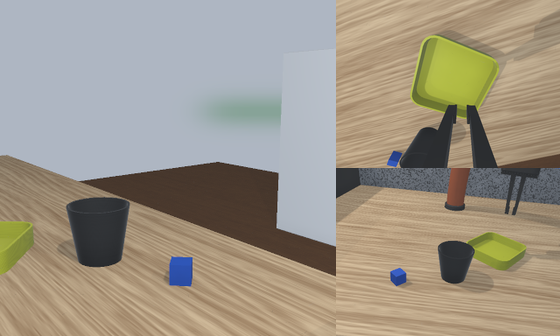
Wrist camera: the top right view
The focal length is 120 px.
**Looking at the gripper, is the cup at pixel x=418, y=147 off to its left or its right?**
Left.

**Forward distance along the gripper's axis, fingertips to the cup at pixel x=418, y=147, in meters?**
0.081 m.

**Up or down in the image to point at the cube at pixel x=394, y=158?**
Down.

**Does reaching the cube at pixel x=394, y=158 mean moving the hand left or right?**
Left.

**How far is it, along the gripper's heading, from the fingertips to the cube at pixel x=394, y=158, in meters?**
0.143 m.

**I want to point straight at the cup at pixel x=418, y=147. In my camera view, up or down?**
Down.

